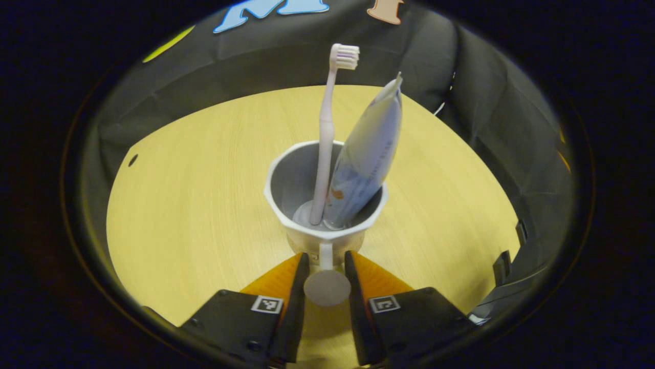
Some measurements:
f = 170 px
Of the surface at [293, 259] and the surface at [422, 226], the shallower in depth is the surface at [293, 259].
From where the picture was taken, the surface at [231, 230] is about 177 millimeters away.
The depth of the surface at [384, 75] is 456 millimeters.
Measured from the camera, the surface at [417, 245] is 183 millimeters away.
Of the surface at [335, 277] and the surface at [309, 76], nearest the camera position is the surface at [335, 277].
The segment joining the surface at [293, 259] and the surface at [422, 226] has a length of 180 millimeters.
